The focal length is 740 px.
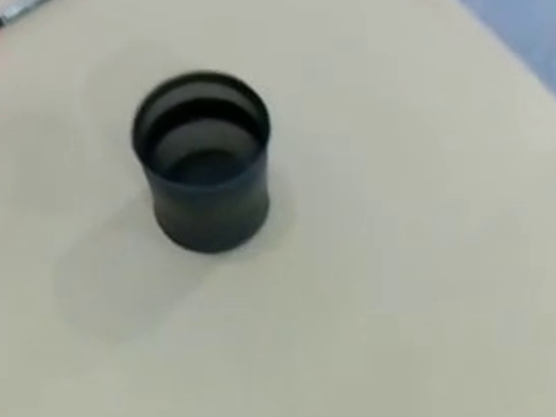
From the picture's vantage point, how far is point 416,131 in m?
0.55

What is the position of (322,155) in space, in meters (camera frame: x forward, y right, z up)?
(0.542, 0.033, 0.039)

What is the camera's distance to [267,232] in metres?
0.52

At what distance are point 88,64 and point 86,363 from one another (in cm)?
24.4

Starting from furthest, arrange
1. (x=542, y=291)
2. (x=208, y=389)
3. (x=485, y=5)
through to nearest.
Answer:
(x=485, y=5)
(x=542, y=291)
(x=208, y=389)

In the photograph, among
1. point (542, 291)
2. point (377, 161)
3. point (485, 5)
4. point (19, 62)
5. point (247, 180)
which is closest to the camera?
point (247, 180)

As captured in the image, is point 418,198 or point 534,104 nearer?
point 418,198

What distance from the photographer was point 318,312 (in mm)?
492

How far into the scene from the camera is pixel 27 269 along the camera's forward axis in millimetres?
500

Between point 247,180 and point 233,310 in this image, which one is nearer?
point 247,180

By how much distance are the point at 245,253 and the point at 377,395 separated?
13.2 cm

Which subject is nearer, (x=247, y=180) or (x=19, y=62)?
(x=247, y=180)

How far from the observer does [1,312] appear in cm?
48.6

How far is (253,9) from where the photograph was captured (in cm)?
60.0

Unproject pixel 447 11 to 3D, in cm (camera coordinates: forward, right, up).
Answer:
(60.5, 14.3, 16.9)

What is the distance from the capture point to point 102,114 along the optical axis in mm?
555

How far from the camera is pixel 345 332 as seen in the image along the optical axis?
1.595 ft

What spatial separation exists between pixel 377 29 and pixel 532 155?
0.16m

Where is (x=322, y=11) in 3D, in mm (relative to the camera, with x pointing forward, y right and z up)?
(601, 39, 164)

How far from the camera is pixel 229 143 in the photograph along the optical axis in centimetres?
49.3

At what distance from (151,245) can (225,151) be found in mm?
83

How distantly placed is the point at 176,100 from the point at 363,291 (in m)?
0.18

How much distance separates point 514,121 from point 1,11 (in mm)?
429
